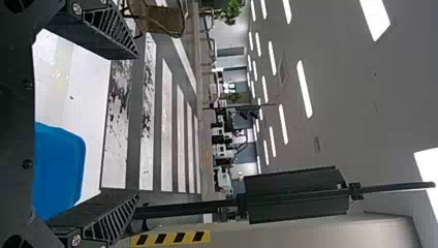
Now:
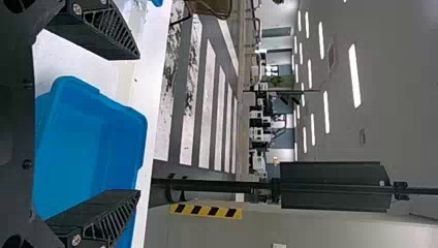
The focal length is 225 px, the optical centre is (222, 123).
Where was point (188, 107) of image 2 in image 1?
[146, 129]
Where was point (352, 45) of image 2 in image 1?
[299, 62]
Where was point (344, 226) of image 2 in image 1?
[311, 233]
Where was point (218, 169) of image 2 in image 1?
[183, 191]
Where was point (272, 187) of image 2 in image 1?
[238, 203]
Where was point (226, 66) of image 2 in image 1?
[184, 85]
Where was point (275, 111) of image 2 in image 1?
[235, 126]
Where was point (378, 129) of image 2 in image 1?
[330, 136]
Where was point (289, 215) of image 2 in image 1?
[258, 230]
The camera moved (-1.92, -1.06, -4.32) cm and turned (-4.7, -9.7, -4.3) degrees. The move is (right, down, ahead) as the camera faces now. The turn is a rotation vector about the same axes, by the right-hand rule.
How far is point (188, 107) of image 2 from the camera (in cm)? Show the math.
Match in image 1: (146, 129)
Lens distortion: small
With the camera's turn undone = (146, 129) rotated by (4.7, 9.7, 4.3) degrees = (187, 107)
Parallax in x = 187 − 188 = -1 px, too small to triangulate
Depth by eye ≈ 301.1 cm
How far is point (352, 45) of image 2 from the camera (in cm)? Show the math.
Match in image 1: (299, 62)
Lens distortion: small
With the camera's turn undone = (299, 62) rotated by (4.7, 9.7, 4.3) degrees = (353, 44)
Parallax in x = 353 − 352 = 1 px, too small to triangulate
Depth by eye ≈ 428.2 cm
